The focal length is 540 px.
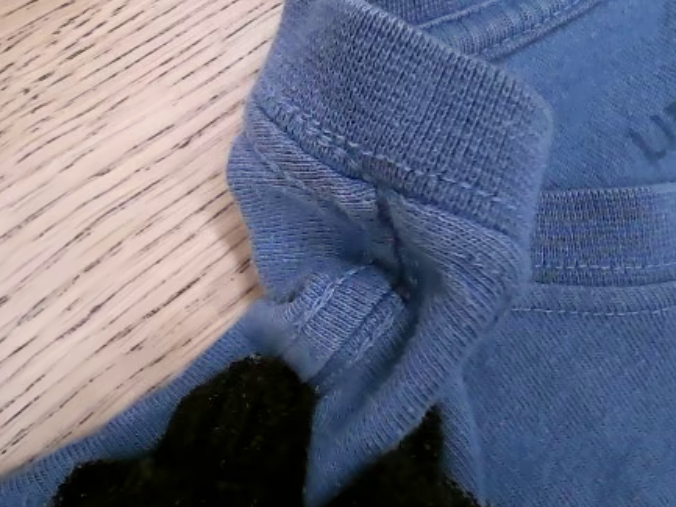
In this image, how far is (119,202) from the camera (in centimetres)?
8.2

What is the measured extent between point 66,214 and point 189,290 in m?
0.022

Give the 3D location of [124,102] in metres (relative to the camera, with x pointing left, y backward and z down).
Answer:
(0.034, -0.082, -0.024)

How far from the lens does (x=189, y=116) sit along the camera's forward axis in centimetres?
8.4

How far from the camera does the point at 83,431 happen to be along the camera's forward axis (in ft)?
0.261

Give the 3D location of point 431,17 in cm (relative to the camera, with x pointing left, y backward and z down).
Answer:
(-1.5, -8.5, -3.8)

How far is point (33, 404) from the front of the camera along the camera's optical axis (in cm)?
7.8

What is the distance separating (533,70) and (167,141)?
0.060 metres

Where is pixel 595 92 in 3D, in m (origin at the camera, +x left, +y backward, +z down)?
(-0.042, -0.089, -0.026)

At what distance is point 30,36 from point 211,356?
0.057m

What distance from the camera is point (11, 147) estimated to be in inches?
3.11

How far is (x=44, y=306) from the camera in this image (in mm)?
79

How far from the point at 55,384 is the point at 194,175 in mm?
37

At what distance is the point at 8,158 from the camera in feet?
0.259

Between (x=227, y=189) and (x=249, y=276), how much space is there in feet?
0.047

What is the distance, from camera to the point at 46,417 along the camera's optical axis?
0.079m

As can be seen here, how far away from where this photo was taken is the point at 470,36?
0.085 m

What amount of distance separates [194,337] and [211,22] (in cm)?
5.1
